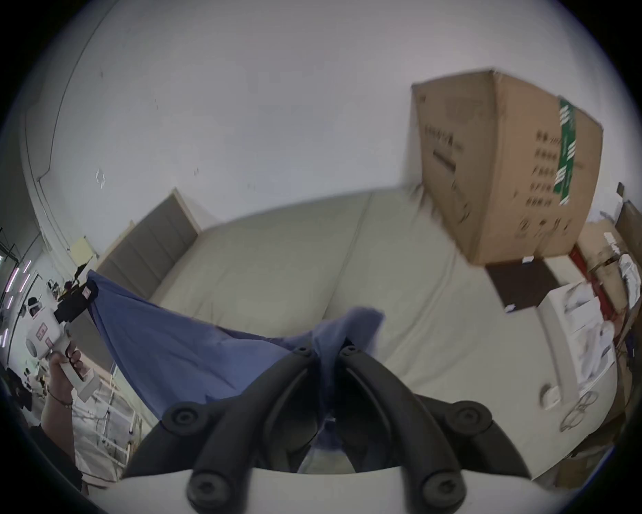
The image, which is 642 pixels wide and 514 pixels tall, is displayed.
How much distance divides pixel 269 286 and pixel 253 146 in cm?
74.8

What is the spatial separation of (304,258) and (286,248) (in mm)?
119

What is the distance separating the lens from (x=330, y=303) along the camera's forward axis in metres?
0.507

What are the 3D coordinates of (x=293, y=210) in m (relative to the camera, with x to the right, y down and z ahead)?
(-0.143, -0.244, 1.004)

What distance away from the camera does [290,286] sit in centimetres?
59.6

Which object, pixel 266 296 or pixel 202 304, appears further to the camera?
pixel 202 304

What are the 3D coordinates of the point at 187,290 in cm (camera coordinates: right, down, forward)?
(-61.4, 15.2, 75.1)

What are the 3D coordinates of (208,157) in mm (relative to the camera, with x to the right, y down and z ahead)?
(-666, -586, 929)

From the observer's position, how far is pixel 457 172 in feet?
1.502

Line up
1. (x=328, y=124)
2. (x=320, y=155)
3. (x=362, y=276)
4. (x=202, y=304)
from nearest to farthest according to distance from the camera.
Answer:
(x=362, y=276)
(x=202, y=304)
(x=328, y=124)
(x=320, y=155)

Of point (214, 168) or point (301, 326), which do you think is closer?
point (301, 326)

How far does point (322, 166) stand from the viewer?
92.3cm

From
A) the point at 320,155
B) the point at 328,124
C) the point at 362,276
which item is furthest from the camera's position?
the point at 320,155

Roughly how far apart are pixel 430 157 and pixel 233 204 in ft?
3.682

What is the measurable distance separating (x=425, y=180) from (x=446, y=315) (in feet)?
2.301

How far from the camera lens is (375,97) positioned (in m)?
0.654

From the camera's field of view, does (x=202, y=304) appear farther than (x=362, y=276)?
Yes

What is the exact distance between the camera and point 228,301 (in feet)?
2.033

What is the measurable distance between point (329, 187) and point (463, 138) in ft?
2.361

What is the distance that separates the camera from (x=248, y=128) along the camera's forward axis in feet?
2.675

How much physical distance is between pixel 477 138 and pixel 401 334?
0.491 m

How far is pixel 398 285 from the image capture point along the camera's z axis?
19.13 inches

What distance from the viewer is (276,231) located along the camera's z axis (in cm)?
88.6
